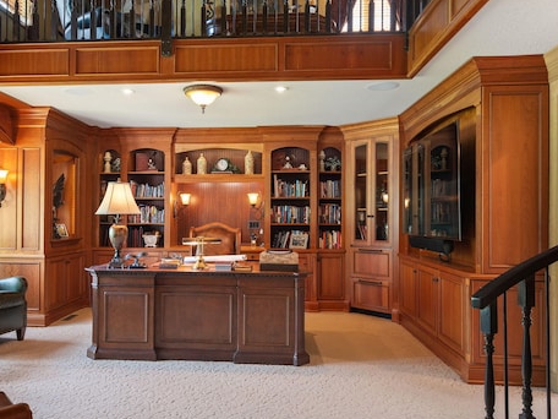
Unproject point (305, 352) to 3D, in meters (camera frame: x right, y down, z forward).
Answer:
(0.23, 1.28, 4.23)

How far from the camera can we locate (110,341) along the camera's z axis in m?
4.09

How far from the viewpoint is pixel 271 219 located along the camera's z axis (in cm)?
665

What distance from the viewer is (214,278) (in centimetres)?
414

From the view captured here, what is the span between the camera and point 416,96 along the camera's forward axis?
4843 mm

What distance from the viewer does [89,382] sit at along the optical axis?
11.6 ft

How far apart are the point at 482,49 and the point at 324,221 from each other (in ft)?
11.7

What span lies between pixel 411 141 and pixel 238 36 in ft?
8.61

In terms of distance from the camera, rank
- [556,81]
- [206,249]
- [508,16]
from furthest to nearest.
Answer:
1. [206,249]
2. [556,81]
3. [508,16]

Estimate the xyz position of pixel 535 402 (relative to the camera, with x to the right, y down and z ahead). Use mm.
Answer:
(1832, 1384, 3560)

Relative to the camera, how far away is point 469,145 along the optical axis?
4.19 metres

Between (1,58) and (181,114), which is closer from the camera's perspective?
(1,58)

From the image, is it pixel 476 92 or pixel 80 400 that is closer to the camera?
pixel 80 400

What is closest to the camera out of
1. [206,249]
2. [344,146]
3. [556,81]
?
[556,81]

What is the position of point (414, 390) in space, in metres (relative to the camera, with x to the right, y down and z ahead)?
(1.02, 1.37, 3.67)

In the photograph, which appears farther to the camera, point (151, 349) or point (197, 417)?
point (151, 349)

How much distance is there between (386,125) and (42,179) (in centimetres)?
429

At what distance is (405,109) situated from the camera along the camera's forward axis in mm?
5493

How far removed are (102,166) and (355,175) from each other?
12.0 feet

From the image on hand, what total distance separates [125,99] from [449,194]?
331cm

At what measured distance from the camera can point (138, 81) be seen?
158 inches

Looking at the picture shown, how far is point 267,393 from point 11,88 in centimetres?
363

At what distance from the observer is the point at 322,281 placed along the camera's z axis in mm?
6567
